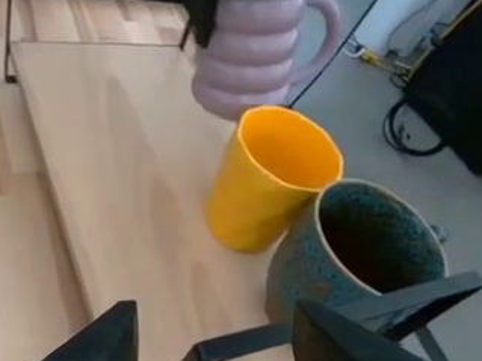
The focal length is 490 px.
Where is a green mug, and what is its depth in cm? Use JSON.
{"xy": [361, 251], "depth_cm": 37.7}
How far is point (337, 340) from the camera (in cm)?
8.4
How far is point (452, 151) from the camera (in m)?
2.241
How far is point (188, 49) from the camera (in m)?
0.583
